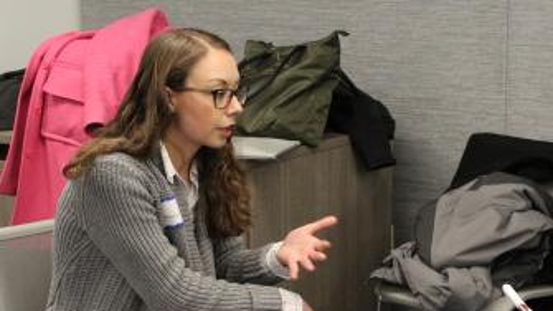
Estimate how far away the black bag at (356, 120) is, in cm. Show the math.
Edges: (332, 98), (396, 162)
Actual size ~ 24.2 cm
Apparent size = sqrt((396 - 332)**2 + (162 - 98)**2) = 91 px
Focal length ~ 1400 px
Distance = focal length * actual size / apparent size = 1400 * 24.2 / 91 = 372.3 cm
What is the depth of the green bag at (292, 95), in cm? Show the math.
Edges: (310, 40), (310, 146)
Actual size ~ 27.0 cm
Apparent size = 146 - 40 = 106 px
Distance = focal length * actual size / apparent size = 1400 * 27.0 / 106 = 356.6 cm
